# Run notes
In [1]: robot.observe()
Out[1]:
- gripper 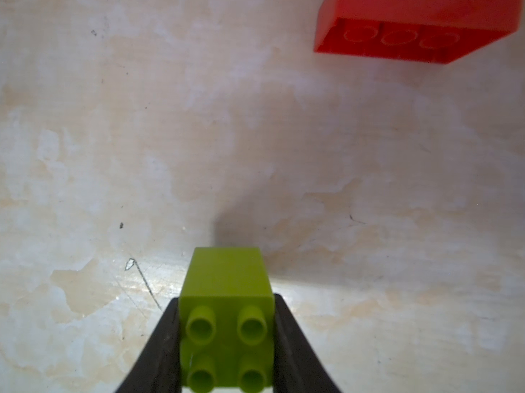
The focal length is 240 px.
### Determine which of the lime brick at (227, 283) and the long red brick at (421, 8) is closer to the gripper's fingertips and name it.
lime brick

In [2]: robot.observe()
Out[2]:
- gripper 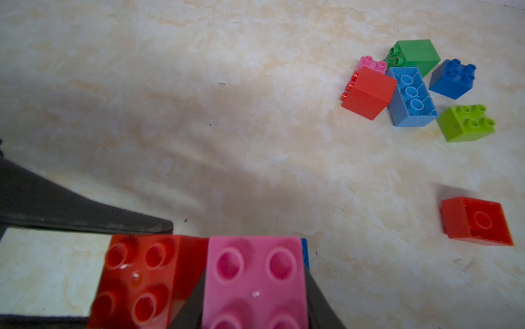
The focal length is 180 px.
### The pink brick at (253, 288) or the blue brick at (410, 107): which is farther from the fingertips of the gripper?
blue brick

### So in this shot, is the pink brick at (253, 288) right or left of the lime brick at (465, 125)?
left

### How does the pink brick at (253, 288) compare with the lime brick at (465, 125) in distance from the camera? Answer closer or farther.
closer

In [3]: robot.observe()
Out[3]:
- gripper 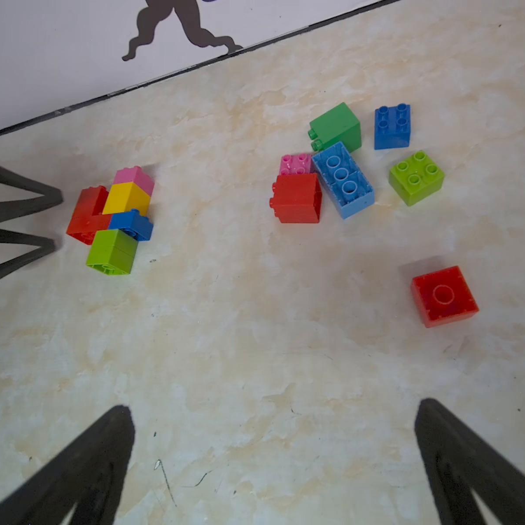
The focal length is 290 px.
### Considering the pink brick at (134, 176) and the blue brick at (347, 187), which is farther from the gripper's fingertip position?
pink brick

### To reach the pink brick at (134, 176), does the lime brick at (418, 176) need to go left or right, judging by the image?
left

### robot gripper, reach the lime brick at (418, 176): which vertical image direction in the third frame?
up

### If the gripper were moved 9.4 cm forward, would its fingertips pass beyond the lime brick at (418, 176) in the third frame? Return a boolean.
false

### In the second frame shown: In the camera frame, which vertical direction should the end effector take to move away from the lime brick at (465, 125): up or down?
down

